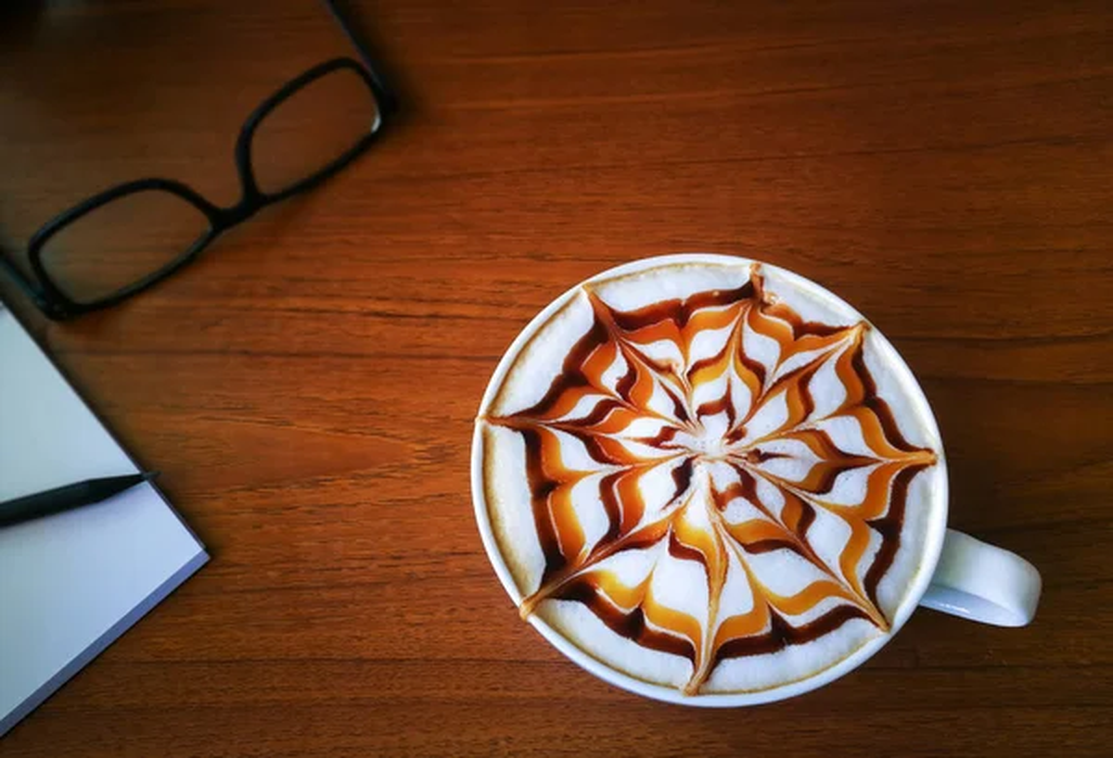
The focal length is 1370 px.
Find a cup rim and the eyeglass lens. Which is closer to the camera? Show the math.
Cup rim: pixel (665, 690), depth ≈ 31.5 cm
Eyeglass lens: pixel (121, 243), depth ≈ 41.5 cm
Depths: 31.5 < 41.5
Closer: cup rim
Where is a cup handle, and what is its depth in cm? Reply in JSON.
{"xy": [982, 582], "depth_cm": 32.3}
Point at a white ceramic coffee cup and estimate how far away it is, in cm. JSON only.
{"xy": [945, 549], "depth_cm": 32.6}
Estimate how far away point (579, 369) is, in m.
0.339
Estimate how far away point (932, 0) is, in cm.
43.4
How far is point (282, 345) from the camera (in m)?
0.397
